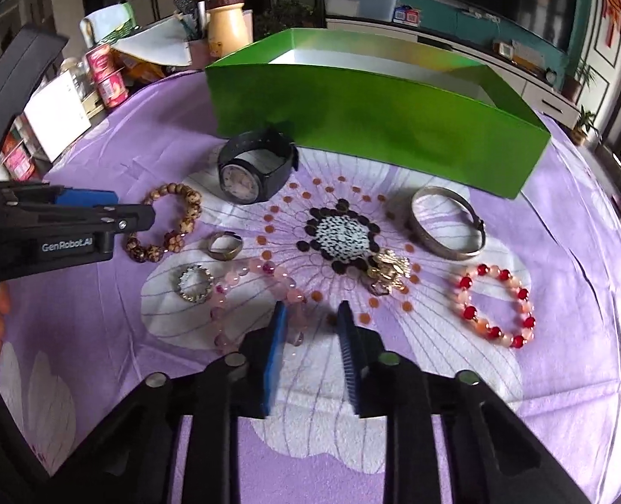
[request] Does the spot at (402, 90) appear deeper in the image than the spot at (297, 58)?
[reply] No.
[request] Find the distance between the green box at (381, 109) and the camera. (Unit: mm)
[reply] 159 millimetres.
[request] the spot at (491, 231) further than 300 millimetres from cam
[reply] No.
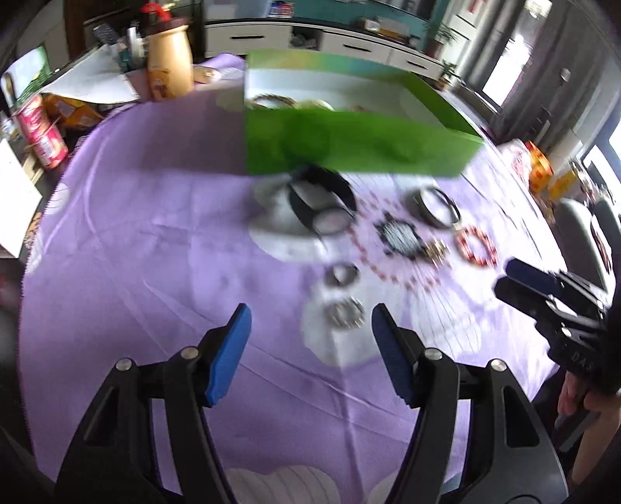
[request] Does the black-and-white brooch at (399, 235) appear deeper in the image than the spot at (351, 329)?
[reply] Yes.
[request] Find the distance between the green box at (349, 144) and the camera. (Unit: mm)
[reply] 201 millimetres.
[request] the spot at (254, 294) further than 300 millimetres from cam
[reply] No.
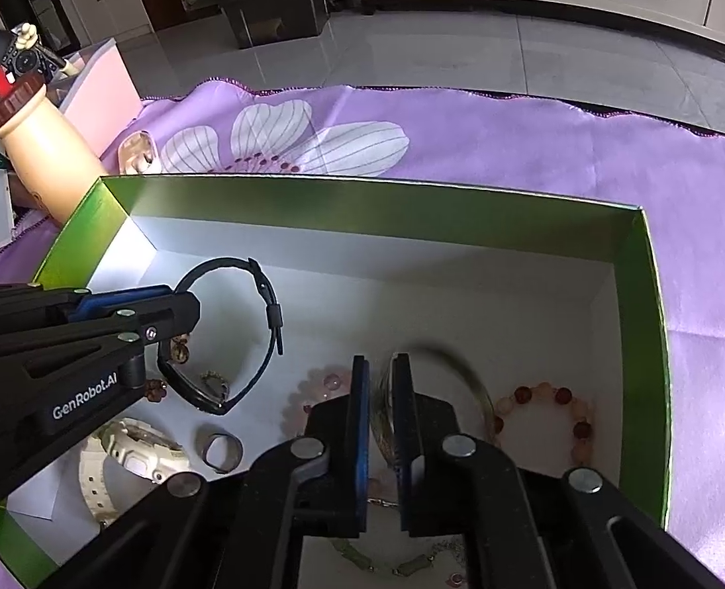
[request] Does the spot at (274, 137) appear deeper in the image than the spot at (318, 362)?
[reply] Yes.
[request] Find the distance between the spot at (214, 443) and the camera. (Unit: mm)
[reply] 183 millimetres.
[request] the spot at (426, 296) further than 80 millimetres from cam
[reply] Yes.
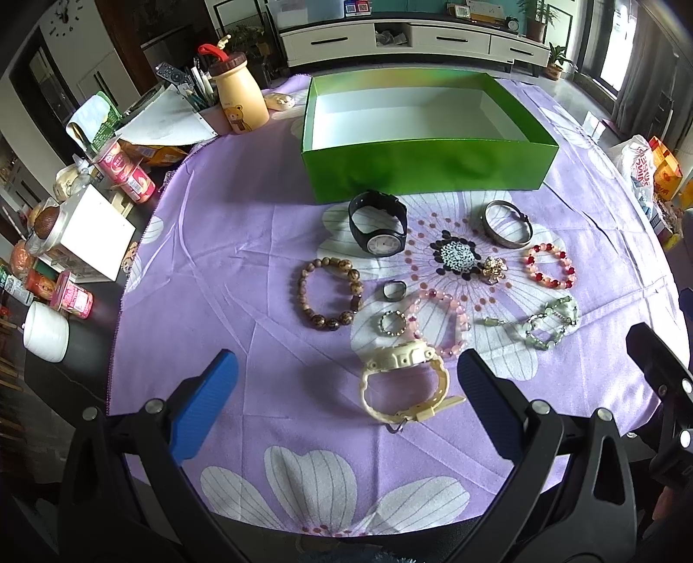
[request] Find the distance between the spot at (177, 156) and the camera. (Unit: mm)
[reply] 372 millimetres.
[request] the cream watch at (405, 379) further than 400 millimetres from cam
[reply] No.
